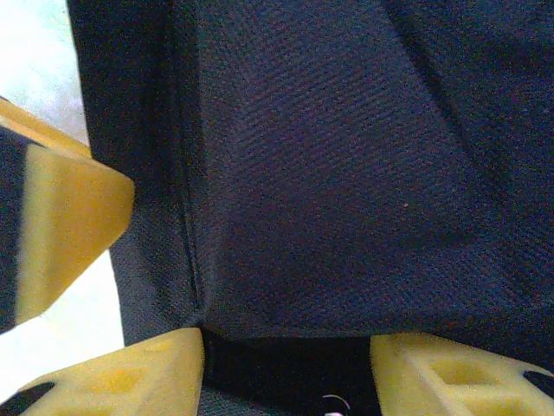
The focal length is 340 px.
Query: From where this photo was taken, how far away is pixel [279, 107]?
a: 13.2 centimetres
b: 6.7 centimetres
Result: b
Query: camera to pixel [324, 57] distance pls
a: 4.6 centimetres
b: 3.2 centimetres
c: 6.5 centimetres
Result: c
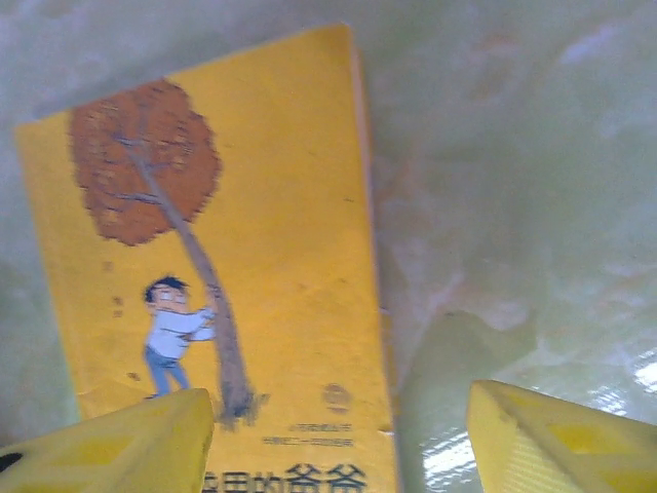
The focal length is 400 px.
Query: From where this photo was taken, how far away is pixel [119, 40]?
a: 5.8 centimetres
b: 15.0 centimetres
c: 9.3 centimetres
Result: b
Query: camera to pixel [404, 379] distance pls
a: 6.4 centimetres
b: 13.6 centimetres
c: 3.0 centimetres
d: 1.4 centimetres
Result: b
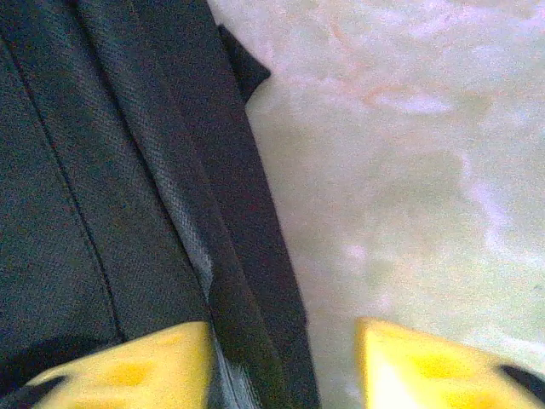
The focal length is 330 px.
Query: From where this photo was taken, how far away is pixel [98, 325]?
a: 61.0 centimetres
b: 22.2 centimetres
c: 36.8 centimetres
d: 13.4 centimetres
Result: d
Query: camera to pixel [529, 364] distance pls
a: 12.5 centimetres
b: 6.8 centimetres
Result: a
